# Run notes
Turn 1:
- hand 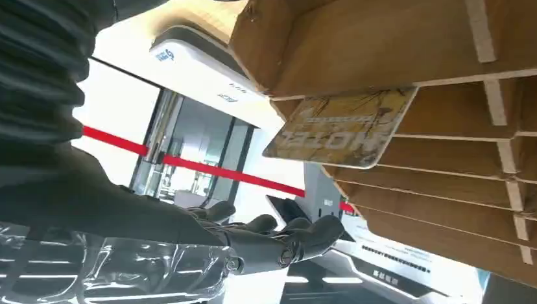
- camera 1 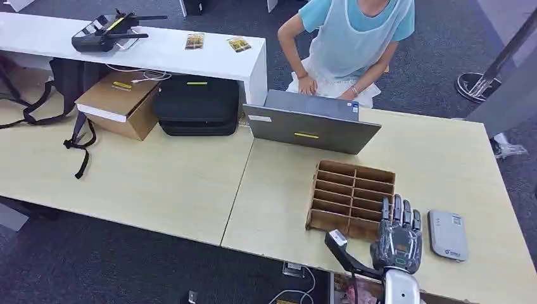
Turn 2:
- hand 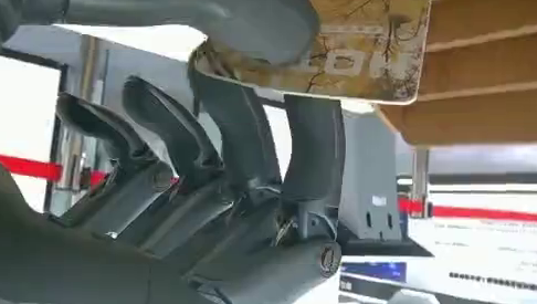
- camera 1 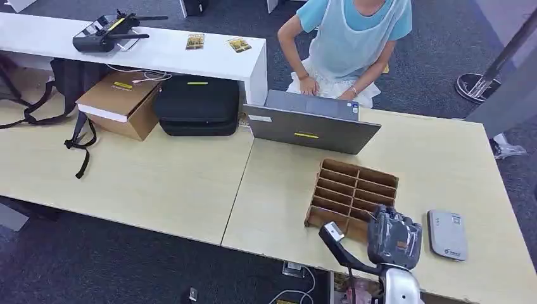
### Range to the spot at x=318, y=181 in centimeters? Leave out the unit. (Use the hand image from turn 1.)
147.8

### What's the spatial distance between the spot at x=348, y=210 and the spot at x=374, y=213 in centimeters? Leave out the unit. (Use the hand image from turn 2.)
8.7

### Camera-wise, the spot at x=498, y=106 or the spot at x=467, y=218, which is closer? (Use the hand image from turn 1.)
spot at x=498, y=106

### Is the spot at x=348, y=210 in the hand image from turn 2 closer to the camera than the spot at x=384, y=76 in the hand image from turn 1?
no

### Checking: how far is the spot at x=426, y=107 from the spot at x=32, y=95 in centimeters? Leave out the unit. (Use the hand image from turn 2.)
355.3

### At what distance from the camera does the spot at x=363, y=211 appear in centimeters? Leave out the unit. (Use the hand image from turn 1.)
19.9

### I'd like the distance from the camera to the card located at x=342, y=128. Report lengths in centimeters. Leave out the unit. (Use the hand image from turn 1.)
9.4

